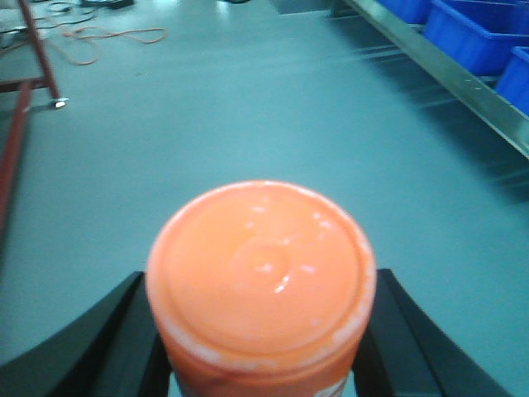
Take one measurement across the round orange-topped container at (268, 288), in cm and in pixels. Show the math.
Real size ≈ 5.1 cm
Edges: (146, 288), (375, 288)
Size in pixels = 375 - 146 = 229 px
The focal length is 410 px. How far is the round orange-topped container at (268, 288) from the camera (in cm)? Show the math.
Depth = focal length * real size / size in pixels = 410 * 5.1 / 229 = 9.1 cm
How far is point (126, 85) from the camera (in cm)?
218.3
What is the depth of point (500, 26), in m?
1.545
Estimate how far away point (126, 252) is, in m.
1.379
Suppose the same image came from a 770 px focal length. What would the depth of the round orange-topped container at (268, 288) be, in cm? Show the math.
Depth = focal length * real size / size in pixels = 770 * 5.1 / 229 = 17.1 cm
